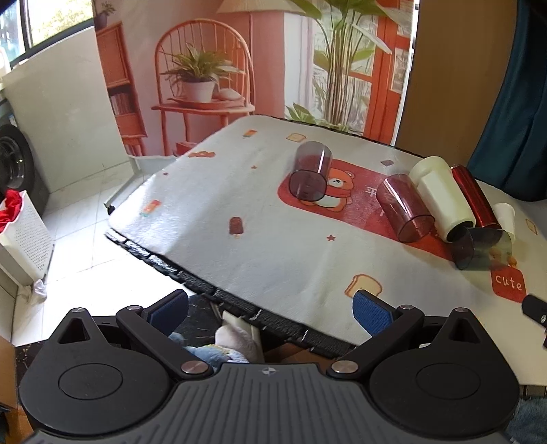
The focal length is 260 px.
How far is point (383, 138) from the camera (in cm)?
76.5
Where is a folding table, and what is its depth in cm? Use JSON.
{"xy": [239, 191], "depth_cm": 43.8}
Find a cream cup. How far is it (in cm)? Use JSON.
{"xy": [441, 196], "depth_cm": 33.9}
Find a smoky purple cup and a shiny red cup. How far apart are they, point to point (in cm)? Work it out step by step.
Smoky purple cup: at (309, 176), depth: about 38.5 cm
Shiny red cup: at (473, 196), depth: about 36.5 cm
Gap in the image plane: about 32.1 cm
Depth gap = 38.5 - 36.5 = 2.0 cm
Straight-line distance = sqrt(gap in the image plane^2 + depth gap^2) = sqrt(32.1^2 + 2.0^2) = 32.2 cm
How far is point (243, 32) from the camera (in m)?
0.631
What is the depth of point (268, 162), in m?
0.503
